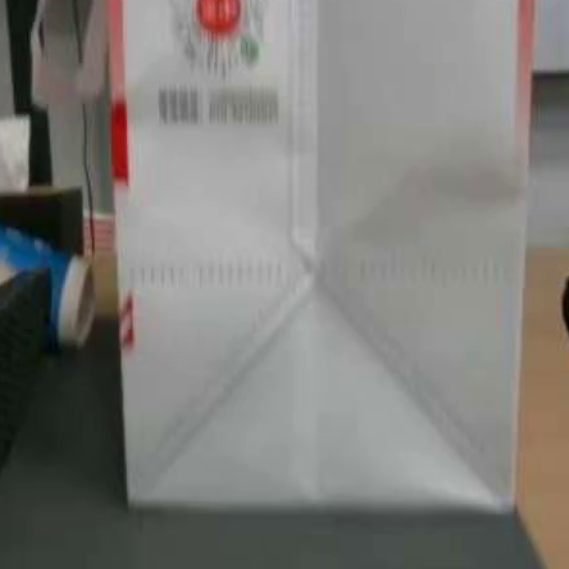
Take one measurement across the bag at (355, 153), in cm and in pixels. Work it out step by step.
Actual size ≈ 18.0 cm
Opposite edges: (128, 153), (527, 153)
Size in the image = 527 − 128 = 399 px
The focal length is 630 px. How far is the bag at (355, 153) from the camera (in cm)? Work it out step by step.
Depth = focal length × actual size ÷ size in the image = 630 × 18.0 ÷ 399 = 28.4 cm
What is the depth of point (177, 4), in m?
0.283
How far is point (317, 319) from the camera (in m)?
0.302
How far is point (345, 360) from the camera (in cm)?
30.3
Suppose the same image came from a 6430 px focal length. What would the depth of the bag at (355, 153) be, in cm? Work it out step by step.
Depth = focal length × actual size ÷ size in the image = 6430 × 18.0 ÷ 399 = 290.1 cm
